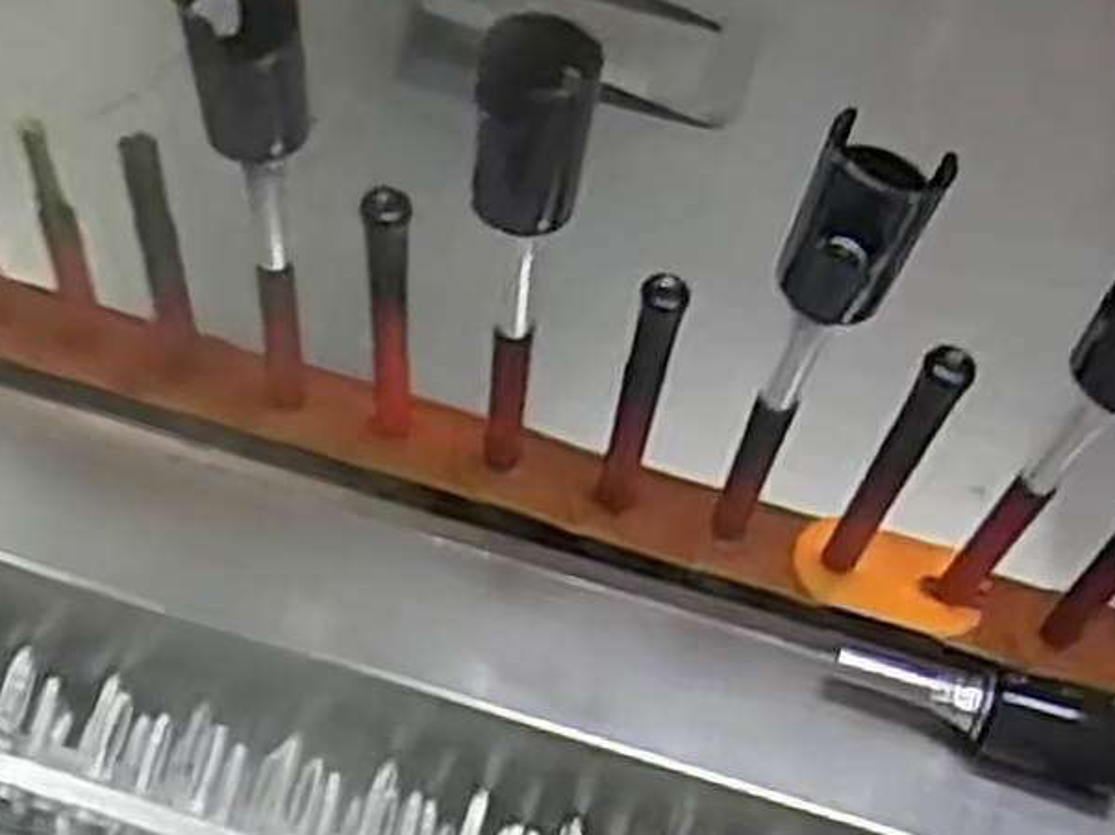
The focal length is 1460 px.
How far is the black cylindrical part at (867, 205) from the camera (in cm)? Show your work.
Edge pixels: (894, 152), (817, 326)
Real size ≈ 6.6 cm
Size in the image = √((894 − 817)² + (326 − 152)²) = 190 px
Depth = focal length × real size / size in the image = 1460 × 6.6 / 190 = 50.7 cm
